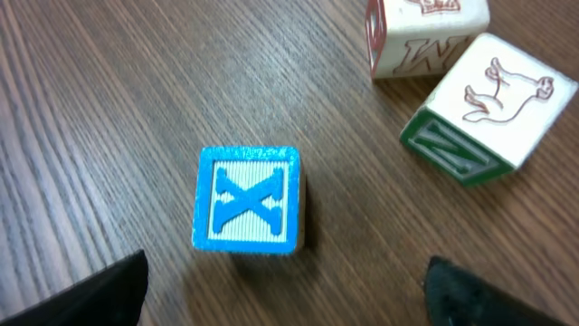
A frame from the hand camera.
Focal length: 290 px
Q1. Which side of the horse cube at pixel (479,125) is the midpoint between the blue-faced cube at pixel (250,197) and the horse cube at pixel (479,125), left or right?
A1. left

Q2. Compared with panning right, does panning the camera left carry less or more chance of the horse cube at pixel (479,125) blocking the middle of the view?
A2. less

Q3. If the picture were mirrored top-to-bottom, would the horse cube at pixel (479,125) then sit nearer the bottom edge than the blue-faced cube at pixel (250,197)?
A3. yes

